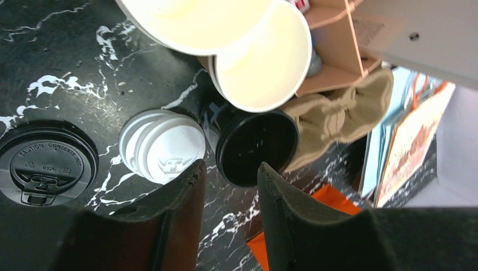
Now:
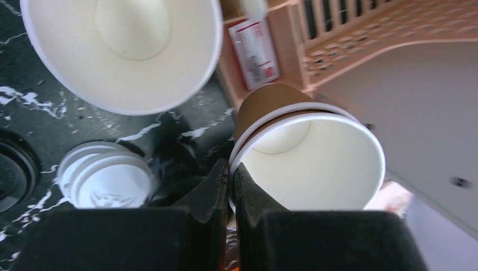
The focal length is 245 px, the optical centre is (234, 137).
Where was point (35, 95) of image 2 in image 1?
[76, 78]
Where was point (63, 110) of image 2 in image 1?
[105, 89]
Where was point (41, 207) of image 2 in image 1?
[105, 189]
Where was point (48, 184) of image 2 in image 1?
[107, 165]
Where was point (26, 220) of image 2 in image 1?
[95, 203]
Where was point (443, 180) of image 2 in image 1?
out of view
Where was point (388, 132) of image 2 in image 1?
[437, 35]
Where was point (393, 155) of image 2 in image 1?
[448, 56]
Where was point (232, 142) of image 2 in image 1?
hidden
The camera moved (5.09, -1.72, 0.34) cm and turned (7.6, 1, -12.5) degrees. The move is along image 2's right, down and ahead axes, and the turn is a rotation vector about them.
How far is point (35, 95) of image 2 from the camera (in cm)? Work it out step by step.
Match in image 1: (76, 78)
Lens distortion: small
Without the rotation = (76, 78) rotated by (-7.6, -1, 12.5) degrees = (88, 79)
Parallax in x = 88 - 35 = 53 px
Pixels from centre = 88 - 234 = -146 px
Depth = (focal length * move right - pixels from centre * move ahead) / parallax = (245 * 5.09 - (-146) * 0.34) / 53 = (1247.05 - (-49.64)) / 53 = 1296.69 / 53 = 24.5 cm
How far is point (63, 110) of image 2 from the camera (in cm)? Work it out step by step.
Match in image 1: (105, 89)
Lens distortion: small
Without the rotation = (105, 89) rotated by (-7.6, -1, 12.5) degrees = (113, 95)
Parallax in x = 113 - 63 = 50 px
Pixels from centre = 113 - 234 = -121 px
Depth = (focal length * move right - pixels from centre * move ahead) / parallax = (245 * 5.09 - (-121) * 0.34) / 50 = (1247.05 - (-41.14)) / 50 = 1288.19 / 50 = 25.8 cm
